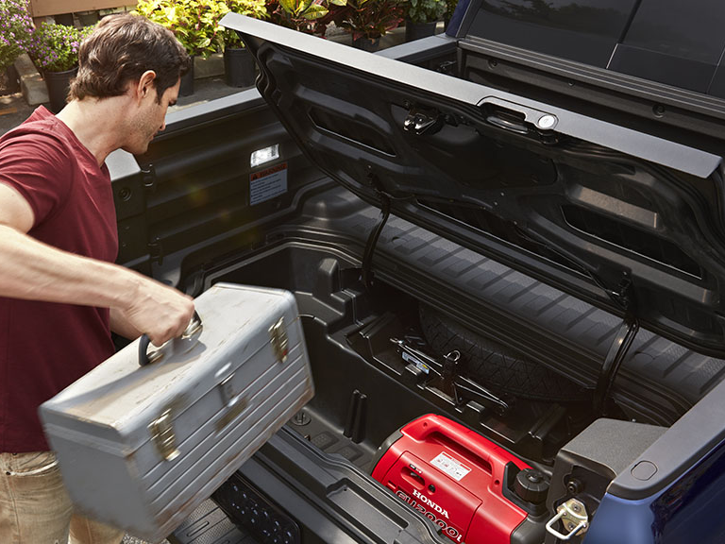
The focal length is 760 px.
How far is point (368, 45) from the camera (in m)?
8.441
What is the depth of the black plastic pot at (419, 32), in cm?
886.7
